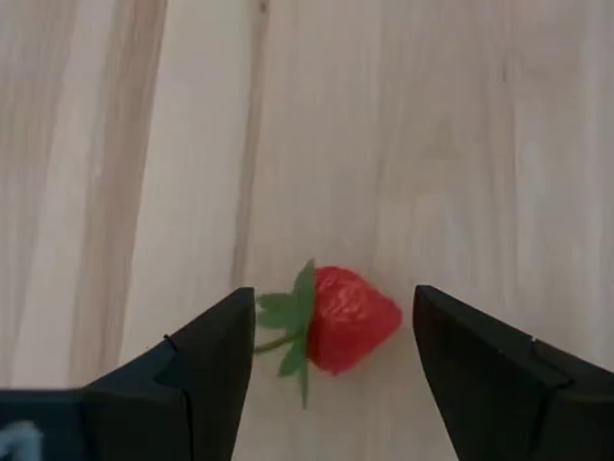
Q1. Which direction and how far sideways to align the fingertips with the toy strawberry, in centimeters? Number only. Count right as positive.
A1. 0.4

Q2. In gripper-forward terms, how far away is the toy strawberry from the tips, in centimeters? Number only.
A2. 0.5

